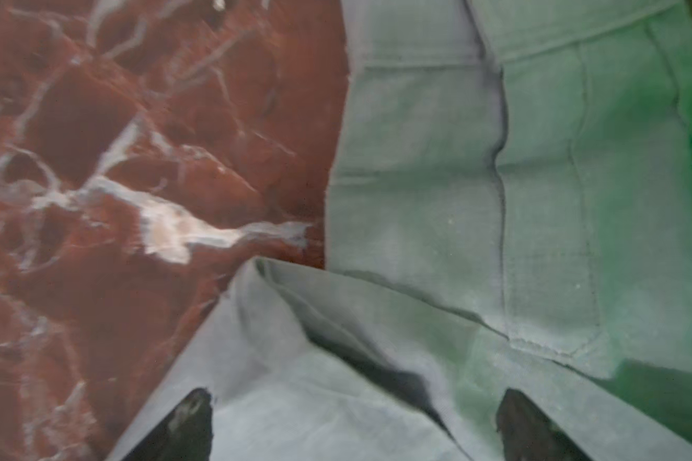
the cloth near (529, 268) left/right from fingers: right 5.9 centimeters
the cloth vert. offset from the gripper's centerline, wrist cam: up 1.9 centimeters
the cloth ahead of fingertips along the gripper's pointing direction: 3.0 centimeters
